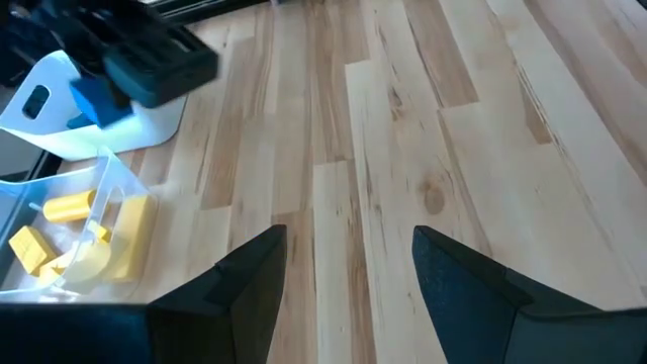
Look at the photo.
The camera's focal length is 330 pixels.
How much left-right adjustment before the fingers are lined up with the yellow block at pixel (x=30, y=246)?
left 33.7 centimeters
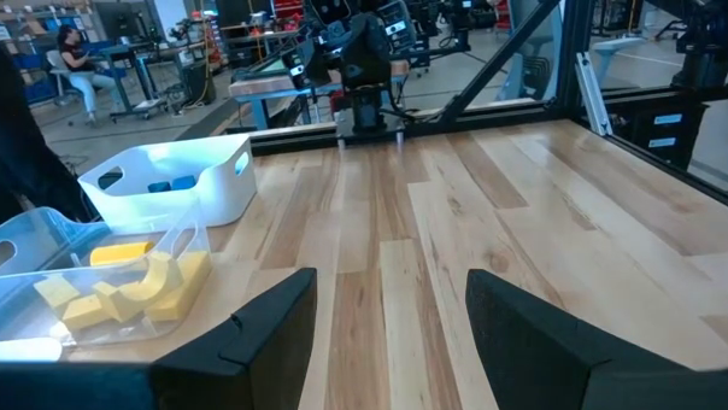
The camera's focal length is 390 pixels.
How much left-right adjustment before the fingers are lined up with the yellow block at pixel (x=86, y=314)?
left 24.6 centimeters
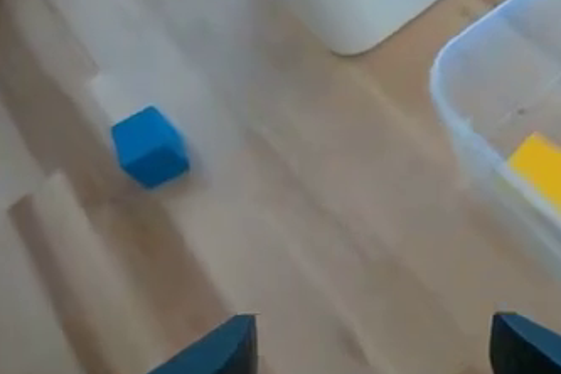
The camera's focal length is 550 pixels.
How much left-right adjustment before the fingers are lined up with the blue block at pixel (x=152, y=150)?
left 10.8 centimeters
